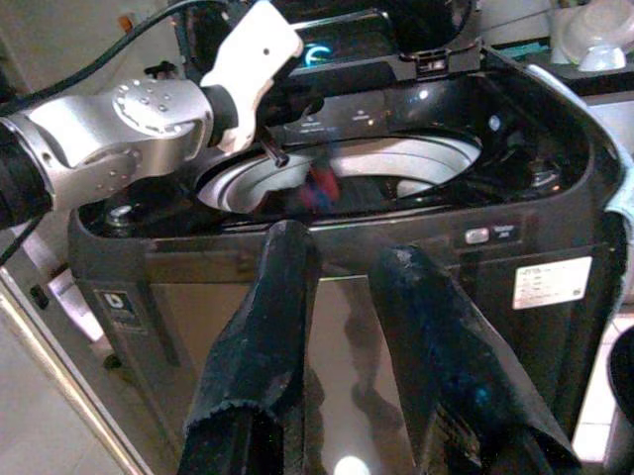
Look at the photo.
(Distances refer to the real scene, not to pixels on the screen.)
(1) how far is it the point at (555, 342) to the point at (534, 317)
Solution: About 4.7 cm.
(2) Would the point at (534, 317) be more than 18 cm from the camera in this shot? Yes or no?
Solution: Yes.
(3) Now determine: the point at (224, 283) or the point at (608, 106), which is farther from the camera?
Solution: The point at (608, 106).
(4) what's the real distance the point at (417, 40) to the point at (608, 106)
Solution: About 32.5 cm.
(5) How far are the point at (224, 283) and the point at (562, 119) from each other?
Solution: About 39.1 cm.
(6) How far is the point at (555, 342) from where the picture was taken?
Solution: About 41.3 cm.
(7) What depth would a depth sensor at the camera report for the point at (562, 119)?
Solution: About 41.8 cm.
